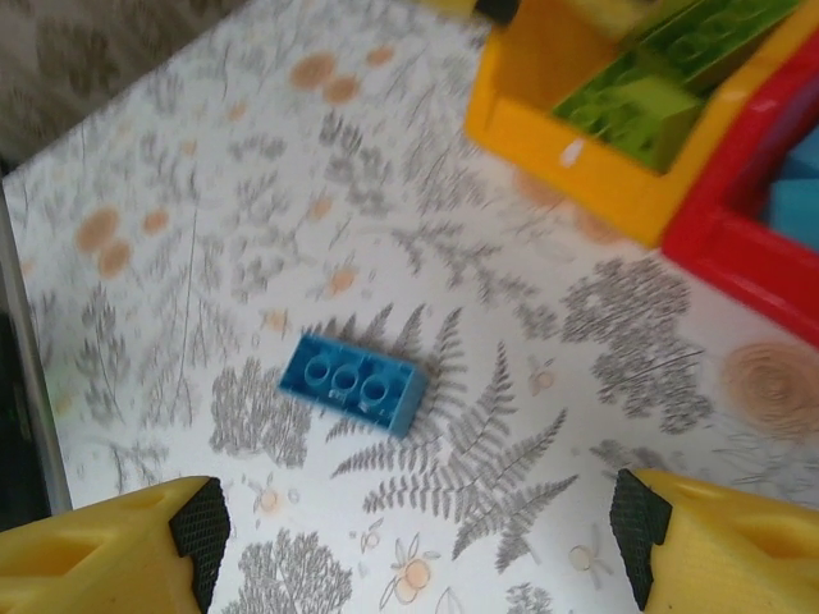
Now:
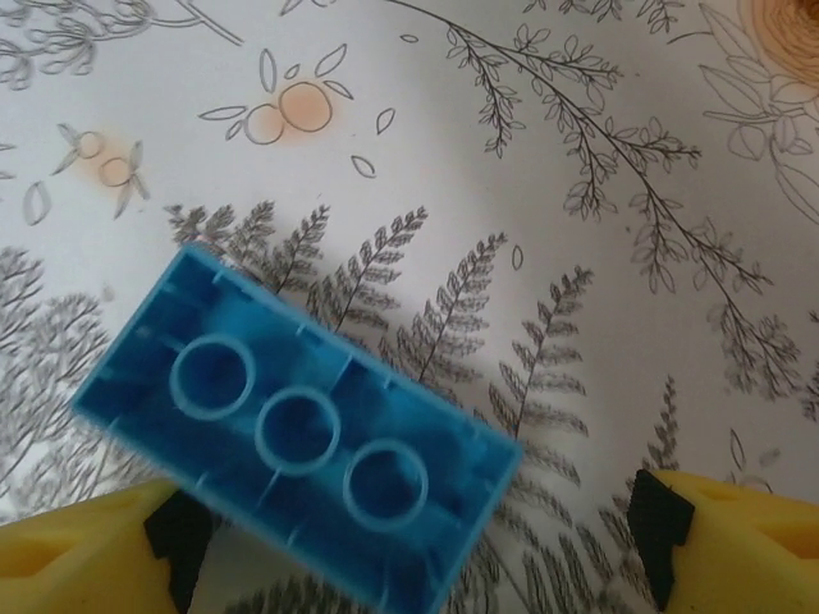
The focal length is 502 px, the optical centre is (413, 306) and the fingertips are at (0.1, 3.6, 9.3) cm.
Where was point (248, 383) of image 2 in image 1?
[328, 370]
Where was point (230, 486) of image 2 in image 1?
[325, 400]
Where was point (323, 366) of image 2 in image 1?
[354, 361]
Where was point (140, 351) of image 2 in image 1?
[294, 370]
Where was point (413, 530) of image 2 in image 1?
[384, 403]
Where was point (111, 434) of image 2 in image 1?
[289, 393]
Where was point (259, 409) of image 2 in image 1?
[332, 376]
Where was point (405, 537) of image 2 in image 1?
[381, 406]
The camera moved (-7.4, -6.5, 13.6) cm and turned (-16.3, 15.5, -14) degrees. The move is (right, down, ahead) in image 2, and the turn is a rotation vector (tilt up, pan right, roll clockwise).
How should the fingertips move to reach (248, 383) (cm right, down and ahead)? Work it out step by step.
Same point in image 1: (328, 370)
Lens distortion: small
With the camera's turn undone = (328, 370) rotated by (16.3, -15.5, 14) degrees = (180, 183)
Disparity in y = 183 - 383 = -200 px
Pixels from centre = 183 - 306 = -123 px
Depth = (focal length * move down - pixels from centre * move ahead) / disparity = (502 * (-6.5) - (-123) * 13.6) / (-200) = (-3263 - (-1672.8)) / (-200) = -1590.2 / (-200) = 8.0 cm
Right of the camera = (x - centre x) * depth / focal length = (248 - 413) * 8.0 / 502 = -2.6 cm
Down from the camera = (y - centre y) * depth / focal length = (383 - 306) * 8.0 / 502 = 1.2 cm
Offset = (right, down, depth) - fingertips = (-2.6, 1.2, 8.0) - (0.1, 3.6, 9.3) = (-2.7, -2.4, -1.3) cm
Between the fingers? no
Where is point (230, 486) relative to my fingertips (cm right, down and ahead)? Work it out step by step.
Same point in image 1: (325, 400)
Lens distortion: small
With the camera's turn undone = (325, 400) rotated by (16.3, -15.5, 14) degrees = (171, 214)
Disparity in y = 214 - 486 = -272 px
Pixels from centre = 214 - 306 = -92 px
Depth = (focal length * move down - pixels from centre * move ahead) / disparity = (502 * (-6.5) - (-92) * 13.6) / (-272) = (-3263 - (-1251.2)) / (-272) = -2011.8 / (-272) = 7.4 cm
Right of the camera = (x - centre x) * depth / focal length = (230 - 413) * 7.4 / 502 = -2.7 cm
Down from the camera = (y - centre y) * depth / focal length = (486 - 306) * 7.4 / 502 = 2.7 cm
Offset = (right, down, depth) - fingertips = (-2.7, 2.7, 7.4) - (0.1, 3.6, 9.3) = (-2.8, -0.9, -1.9) cm
Between the fingers? maybe
